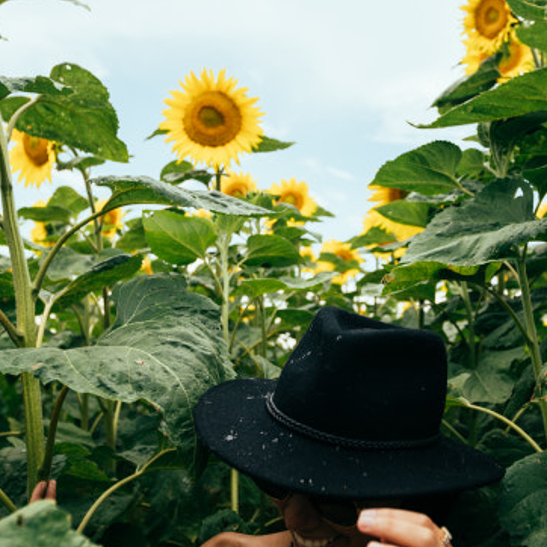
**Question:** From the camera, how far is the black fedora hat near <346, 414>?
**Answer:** The depth of the black fedora hat near <346, 414> is 36.5 inches.

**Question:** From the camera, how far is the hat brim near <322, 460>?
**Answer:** The depth of the hat brim near <322, 460> is 35.4 inches.

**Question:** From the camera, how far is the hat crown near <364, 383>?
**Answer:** The depth of the hat crown near <364, 383> is 36.6 inches.

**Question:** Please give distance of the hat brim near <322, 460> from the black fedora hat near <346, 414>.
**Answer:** The straight-line distance between the hat brim near <322, 460> and the black fedora hat near <346, 414> is 2.4 inches.

